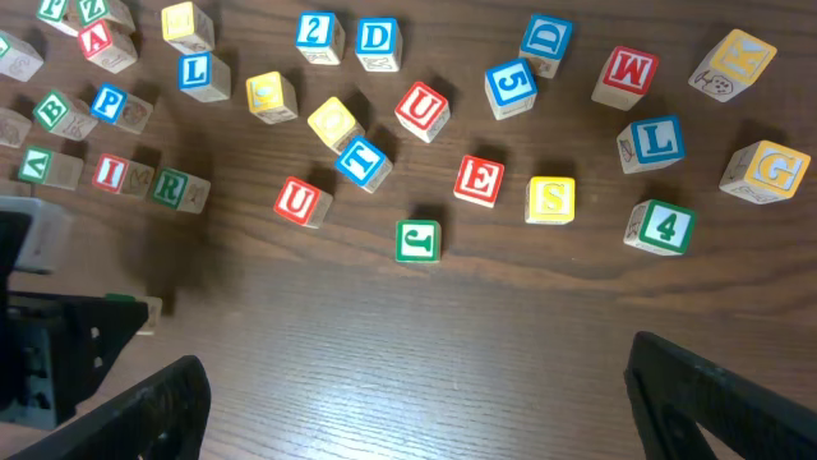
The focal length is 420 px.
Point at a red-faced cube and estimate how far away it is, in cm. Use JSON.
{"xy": [478, 184], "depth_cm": 29.8}
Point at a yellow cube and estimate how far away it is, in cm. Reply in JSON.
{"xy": [552, 191], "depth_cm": 28.8}
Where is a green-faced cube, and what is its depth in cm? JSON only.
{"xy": [661, 221], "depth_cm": 27.4}
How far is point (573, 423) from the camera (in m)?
0.300
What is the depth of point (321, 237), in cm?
34.7
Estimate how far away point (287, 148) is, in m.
0.359
